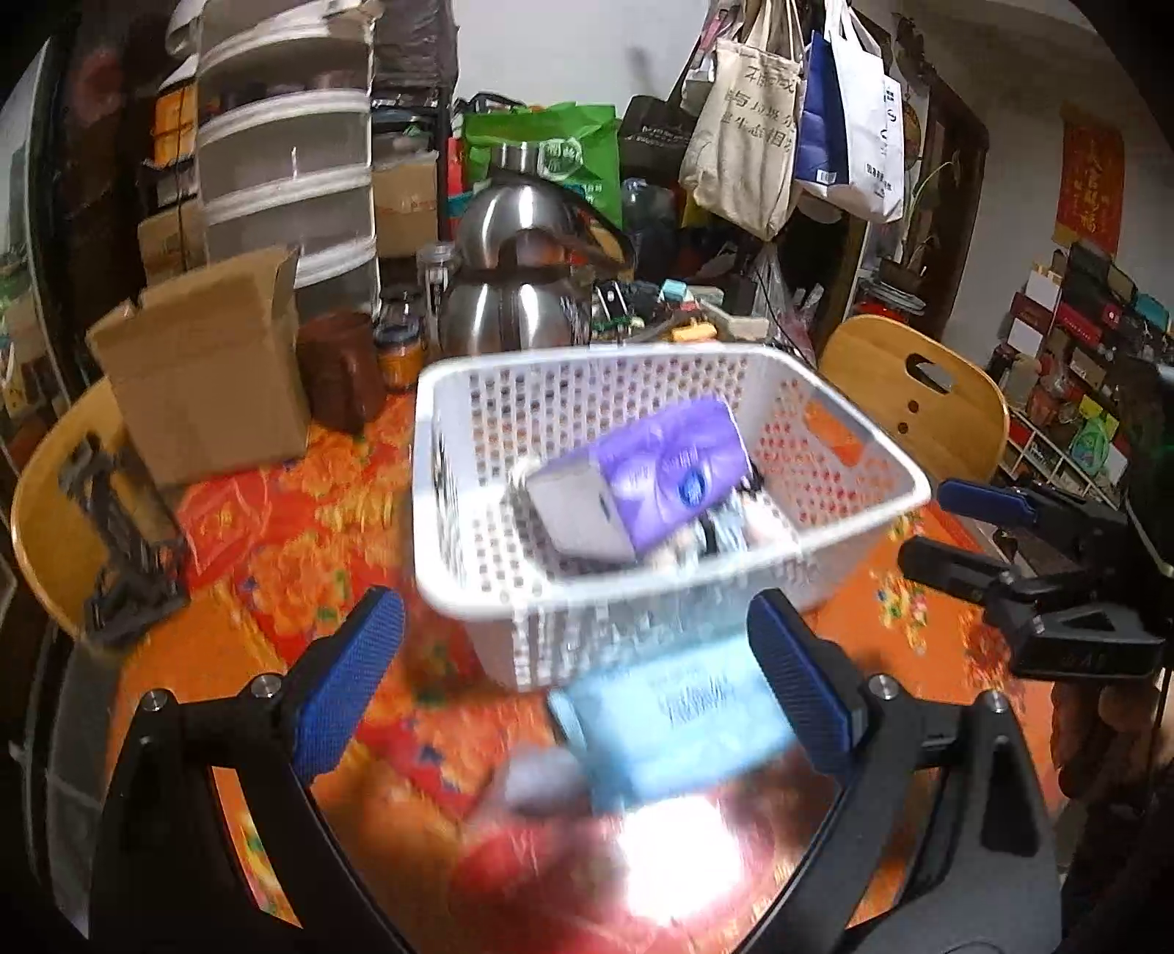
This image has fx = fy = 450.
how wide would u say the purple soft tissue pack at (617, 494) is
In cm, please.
6.9

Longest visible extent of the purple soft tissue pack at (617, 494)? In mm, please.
149

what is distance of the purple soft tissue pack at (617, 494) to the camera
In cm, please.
24.3

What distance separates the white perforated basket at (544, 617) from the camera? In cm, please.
17.2

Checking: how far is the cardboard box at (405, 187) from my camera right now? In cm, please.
74.8

